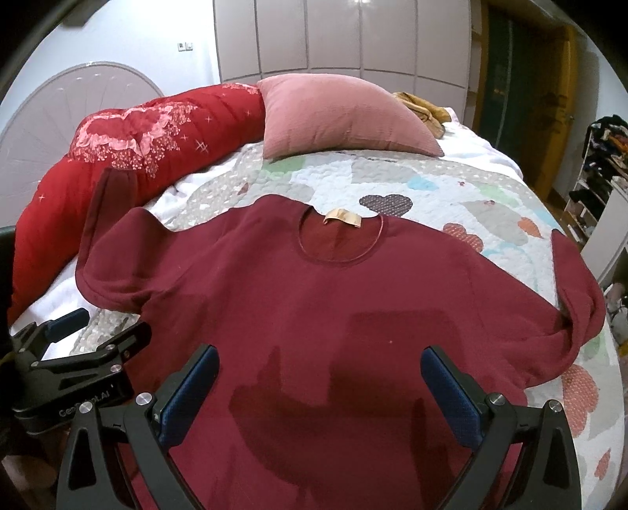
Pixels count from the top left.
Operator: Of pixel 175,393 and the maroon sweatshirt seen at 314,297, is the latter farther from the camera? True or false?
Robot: True.
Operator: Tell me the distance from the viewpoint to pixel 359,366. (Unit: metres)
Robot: 0.165
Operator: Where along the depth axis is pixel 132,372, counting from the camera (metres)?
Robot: 0.158
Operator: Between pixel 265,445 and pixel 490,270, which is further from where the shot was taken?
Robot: pixel 490,270
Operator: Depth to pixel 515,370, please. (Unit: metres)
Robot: 0.142
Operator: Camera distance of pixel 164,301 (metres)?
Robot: 0.207
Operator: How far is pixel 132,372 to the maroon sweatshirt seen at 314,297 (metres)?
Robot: 0.184
